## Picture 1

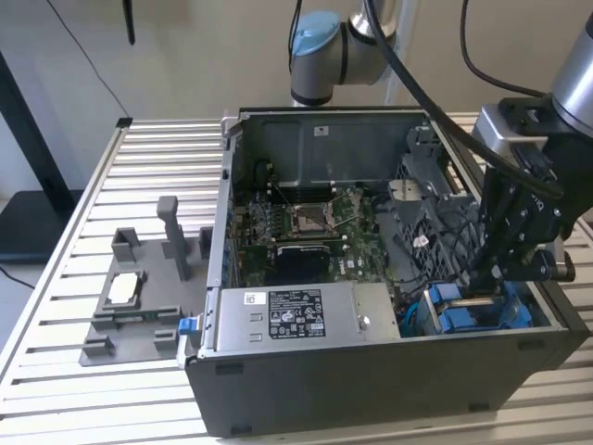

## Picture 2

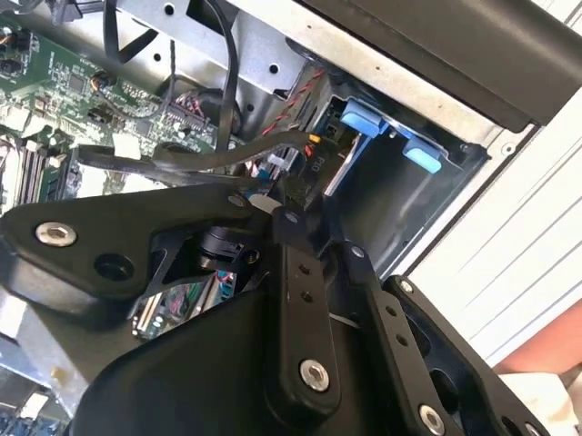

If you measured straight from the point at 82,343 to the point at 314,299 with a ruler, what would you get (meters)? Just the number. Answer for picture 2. 0.047
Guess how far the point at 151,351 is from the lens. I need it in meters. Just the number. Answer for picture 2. 0.062
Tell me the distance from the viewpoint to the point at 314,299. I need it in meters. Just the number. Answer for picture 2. 0.083
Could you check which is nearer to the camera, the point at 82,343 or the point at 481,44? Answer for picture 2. point at 82,343
